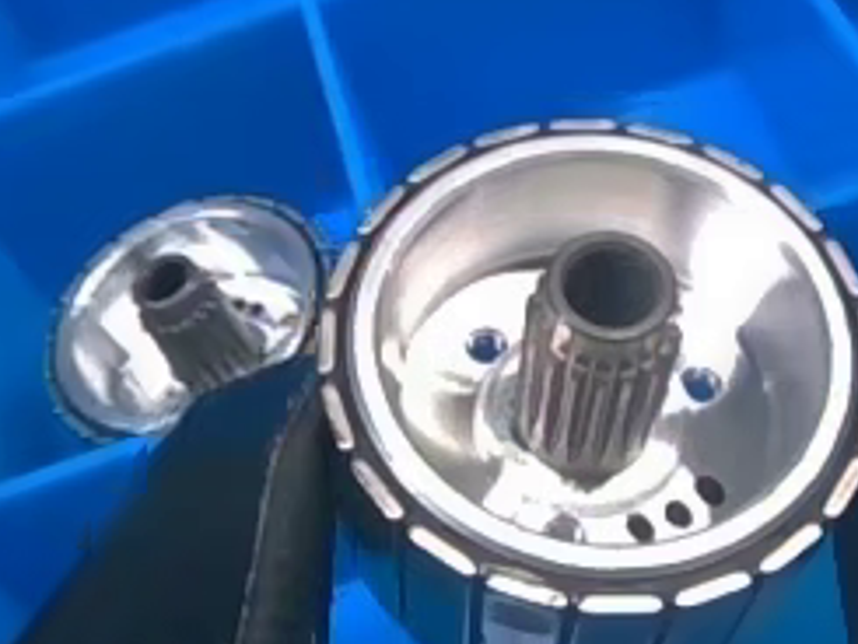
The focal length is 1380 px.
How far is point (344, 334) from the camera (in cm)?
9.9
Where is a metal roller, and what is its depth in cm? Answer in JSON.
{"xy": [597, 393], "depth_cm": 9.3}
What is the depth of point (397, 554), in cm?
9.4
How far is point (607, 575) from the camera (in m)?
0.089
